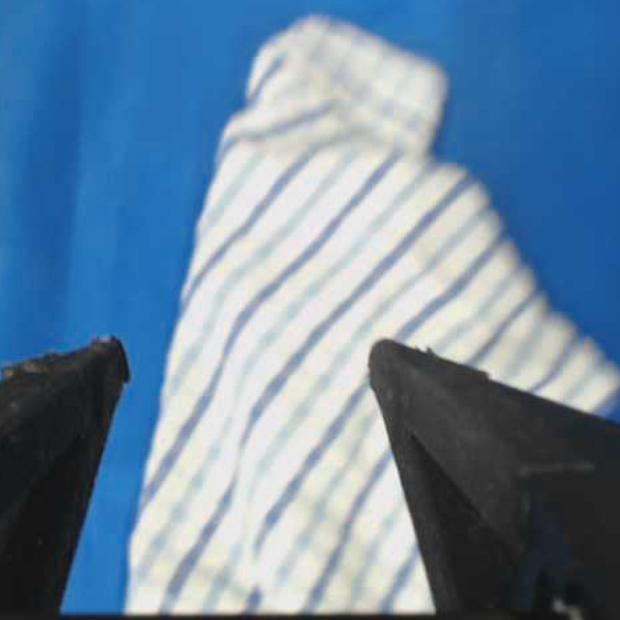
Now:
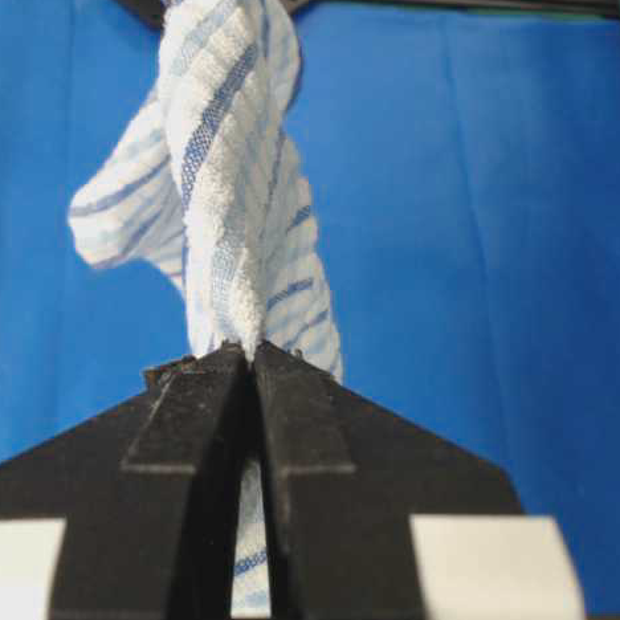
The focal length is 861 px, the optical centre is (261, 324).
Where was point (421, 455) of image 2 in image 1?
on the gripper
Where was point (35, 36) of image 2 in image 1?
out of view
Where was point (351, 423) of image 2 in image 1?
on the gripper
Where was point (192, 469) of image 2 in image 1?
on the gripper
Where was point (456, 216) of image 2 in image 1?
out of view
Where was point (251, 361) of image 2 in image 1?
on the gripper
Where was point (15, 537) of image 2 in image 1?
on the gripper
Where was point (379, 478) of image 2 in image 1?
on the gripper
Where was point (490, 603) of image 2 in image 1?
on the gripper
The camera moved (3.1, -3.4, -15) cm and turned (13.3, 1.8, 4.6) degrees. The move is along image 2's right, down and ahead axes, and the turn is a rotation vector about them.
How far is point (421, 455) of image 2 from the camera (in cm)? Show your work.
In image 1: it moves with the camera, so can't triangulate
Depth by eye ≈ 9.2 cm
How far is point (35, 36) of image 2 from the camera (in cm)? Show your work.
In image 1: out of view, so can't triangulate
Depth by eye ≈ 60.0 cm
